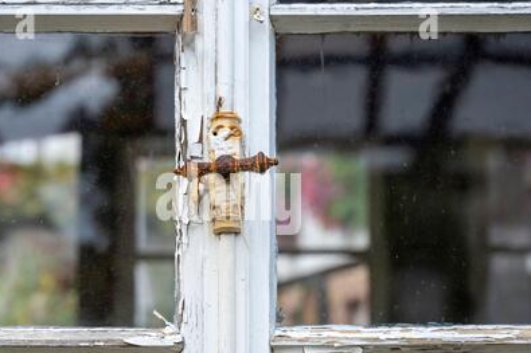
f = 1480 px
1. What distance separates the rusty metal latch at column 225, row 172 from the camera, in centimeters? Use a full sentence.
The distance from the camera to the rusty metal latch at column 225, row 172 is 144.8 cm.
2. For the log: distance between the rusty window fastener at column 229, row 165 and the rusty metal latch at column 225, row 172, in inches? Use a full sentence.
The Euclidean distance from the rusty window fastener at column 229, row 165 to the rusty metal latch at column 225, row 172 measures 0.3 in.
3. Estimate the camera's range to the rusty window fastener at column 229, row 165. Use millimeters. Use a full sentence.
The rusty window fastener at column 229, row 165 appears at a camera distance of 1444 mm.
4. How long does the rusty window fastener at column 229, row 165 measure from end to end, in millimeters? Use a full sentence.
In the real world, the longest dimension of the rusty window fastener at column 229, row 165 is about 102 mm.
